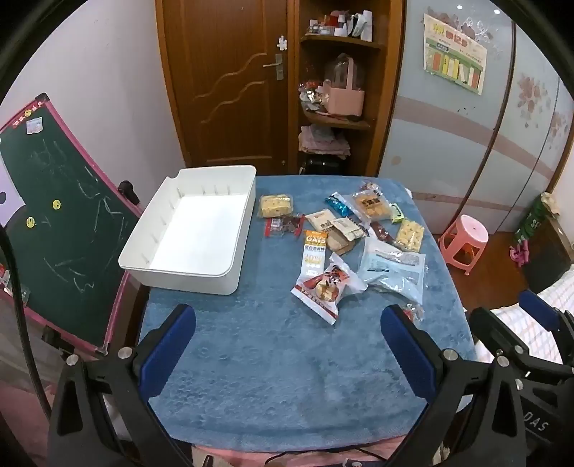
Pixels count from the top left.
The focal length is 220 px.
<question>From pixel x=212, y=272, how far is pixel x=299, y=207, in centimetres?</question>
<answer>They're about 26.4 centimetres apart.</answer>
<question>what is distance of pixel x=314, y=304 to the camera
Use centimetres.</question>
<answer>Around 35.2 centimetres.</answer>
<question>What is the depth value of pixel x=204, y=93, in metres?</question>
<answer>Roughly 1.196 metres.</answer>
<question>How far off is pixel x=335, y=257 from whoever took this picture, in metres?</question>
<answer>That's 0.398 metres.</answer>
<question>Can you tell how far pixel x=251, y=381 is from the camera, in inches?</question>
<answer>11.6 inches or so.</answer>
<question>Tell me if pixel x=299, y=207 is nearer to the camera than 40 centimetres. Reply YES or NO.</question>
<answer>NO</answer>
